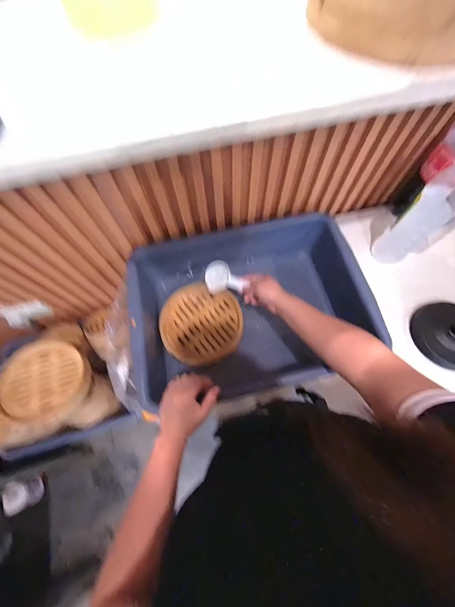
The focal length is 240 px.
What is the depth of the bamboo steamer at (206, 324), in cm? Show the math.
Edge pixels: (158, 324), (243, 324)
True size ≈ 21.9 cm
Apparent size = 243 − 158 = 85 px
Distance from the camera = focal length × true size ÷ apparent size = 240 × 21.9 ÷ 85 = 61.8 cm
